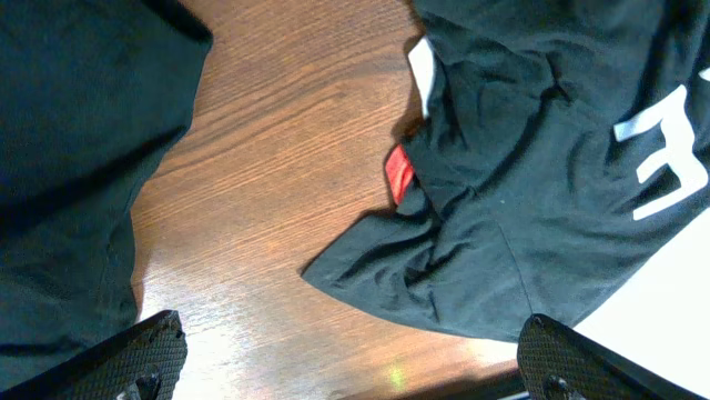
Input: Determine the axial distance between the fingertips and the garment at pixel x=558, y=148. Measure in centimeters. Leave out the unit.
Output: 14.7
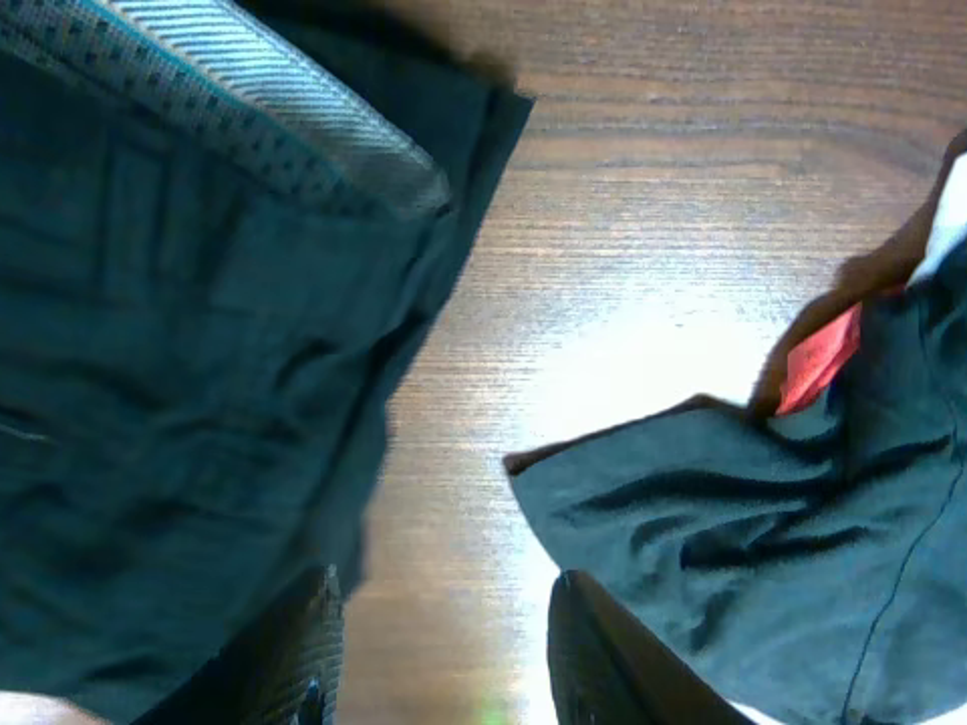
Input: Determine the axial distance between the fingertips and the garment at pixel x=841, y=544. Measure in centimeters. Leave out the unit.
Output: 11.9
